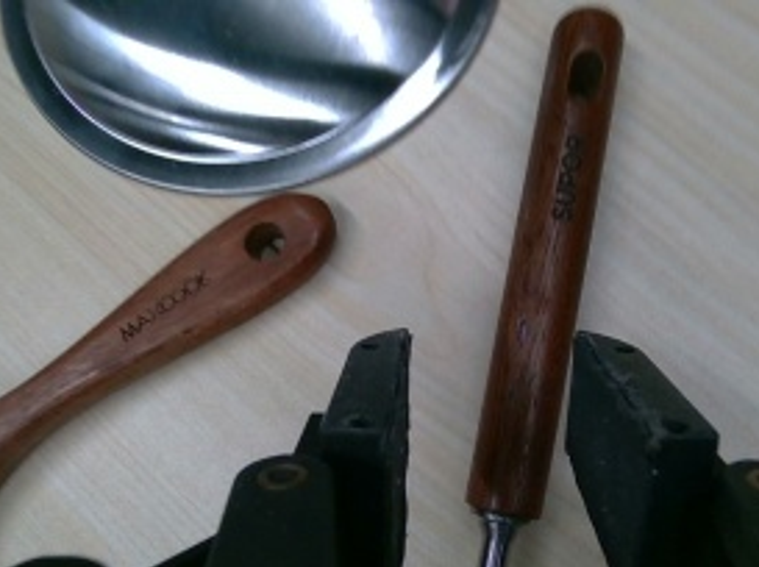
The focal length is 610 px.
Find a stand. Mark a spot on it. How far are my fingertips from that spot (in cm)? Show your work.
Where the fingertips would meet: at (478, 368), depth ≈ 11.2 cm
Stand: at (246, 84), depth ≈ 16.4 cm
Ahead = object depth − fingertip depth = 16.4 − 11.2 = 5.2 cm
Right of the fingertips ≈ -5.9 cm
Down from the fingertips ≈ -7.4 cm
Straight-line distance = √(ahead² + right² + down²) = √(5.2² + (-5.9)² + (-7.4)²) = 10.8 cm
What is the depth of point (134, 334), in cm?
14.7
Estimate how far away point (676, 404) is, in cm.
7.7
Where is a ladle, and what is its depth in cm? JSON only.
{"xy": [537, 265], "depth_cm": 14.3}
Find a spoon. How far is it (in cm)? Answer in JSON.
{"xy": [140, 326], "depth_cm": 14.7}
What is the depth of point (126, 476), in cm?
15.5
